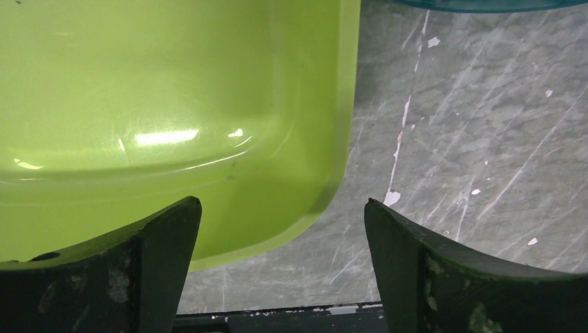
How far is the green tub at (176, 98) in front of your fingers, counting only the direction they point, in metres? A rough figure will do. About 0.08 metres, forward only.
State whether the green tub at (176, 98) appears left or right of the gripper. That's left.
